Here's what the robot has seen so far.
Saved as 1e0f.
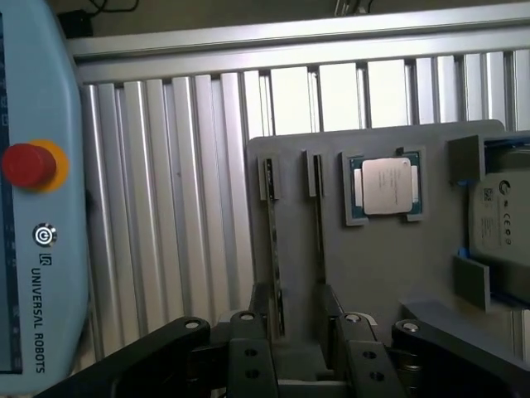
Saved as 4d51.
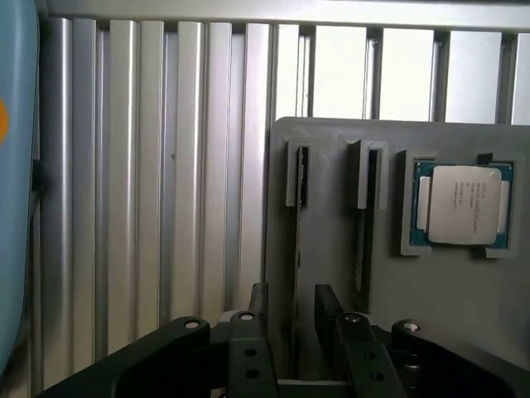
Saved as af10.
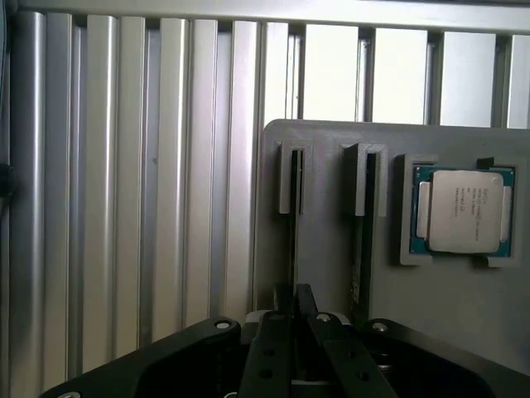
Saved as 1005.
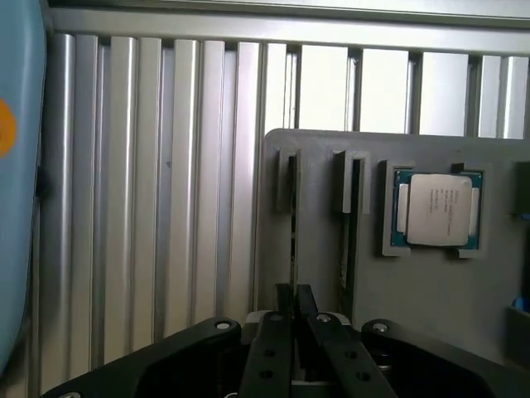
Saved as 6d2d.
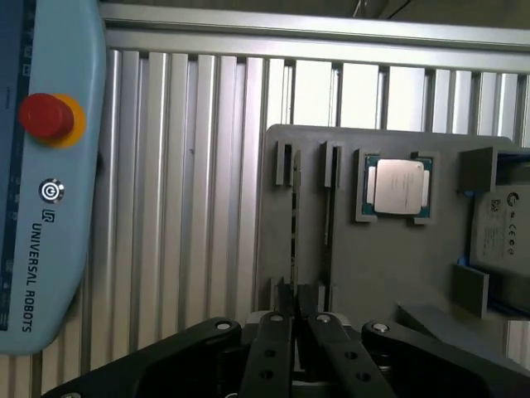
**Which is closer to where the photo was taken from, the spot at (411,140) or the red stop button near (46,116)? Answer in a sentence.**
Of the red stop button near (46,116) and the spot at (411,140), the one nearer the lens is the red stop button near (46,116).

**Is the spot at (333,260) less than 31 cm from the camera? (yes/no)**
Yes

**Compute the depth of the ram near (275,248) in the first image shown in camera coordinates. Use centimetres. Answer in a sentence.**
From the lens, the ram near (275,248) in the first image shown is about 26.2 cm away.

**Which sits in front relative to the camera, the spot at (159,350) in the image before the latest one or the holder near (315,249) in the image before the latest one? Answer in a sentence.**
Measured from the camera, the closer of the spot at (159,350) in the image before the latest one and the holder near (315,249) in the image before the latest one is the spot at (159,350) in the image before the latest one.

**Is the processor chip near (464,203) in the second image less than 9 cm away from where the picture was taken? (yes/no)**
No

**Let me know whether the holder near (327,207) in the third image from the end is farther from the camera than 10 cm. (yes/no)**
Yes

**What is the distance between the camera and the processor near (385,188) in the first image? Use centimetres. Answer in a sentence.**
In camera coordinates, the processor near (385,188) in the first image has a depth of 24.8 cm.

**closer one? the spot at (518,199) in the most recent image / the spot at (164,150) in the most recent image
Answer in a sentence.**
Between the spot at (518,199) in the most recent image and the spot at (164,150) in the most recent image, the one that comes first in depth is the spot at (518,199) in the most recent image.

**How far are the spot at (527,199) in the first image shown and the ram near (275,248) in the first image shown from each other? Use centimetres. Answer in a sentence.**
A straight line from the spot at (527,199) in the first image shown to the ram near (275,248) in the first image shown would be 16.9 cm long.

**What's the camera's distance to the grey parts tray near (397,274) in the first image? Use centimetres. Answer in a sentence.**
The grey parts tray near (397,274) in the first image appears at a camera distance of 26.5 cm.

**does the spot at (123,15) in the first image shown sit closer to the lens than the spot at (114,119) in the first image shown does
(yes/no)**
No

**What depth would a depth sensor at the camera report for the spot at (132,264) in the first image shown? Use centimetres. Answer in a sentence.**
The spot at (132,264) in the first image shown is at a depth of 27.7 cm.

